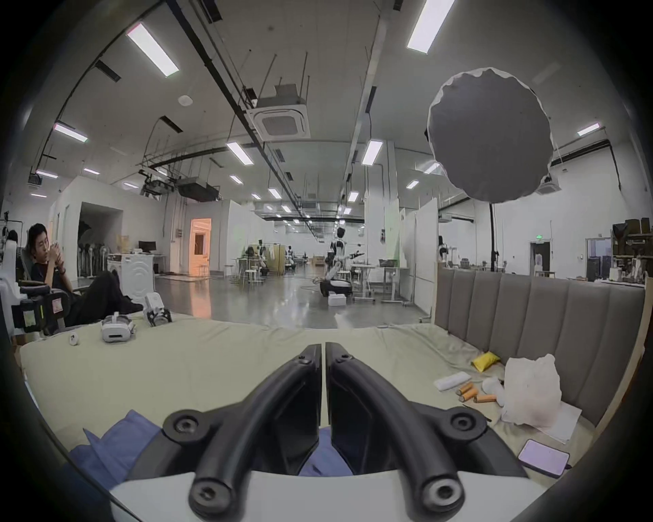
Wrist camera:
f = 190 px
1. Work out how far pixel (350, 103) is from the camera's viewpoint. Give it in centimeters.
375.3 cm.
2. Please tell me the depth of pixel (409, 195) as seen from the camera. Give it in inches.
281.6 in.
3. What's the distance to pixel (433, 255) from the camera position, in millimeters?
2523 mm.
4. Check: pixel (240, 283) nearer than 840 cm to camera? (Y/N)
Y.
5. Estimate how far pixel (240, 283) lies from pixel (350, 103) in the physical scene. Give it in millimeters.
5804 mm.
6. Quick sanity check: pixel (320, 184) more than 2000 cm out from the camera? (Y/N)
N.
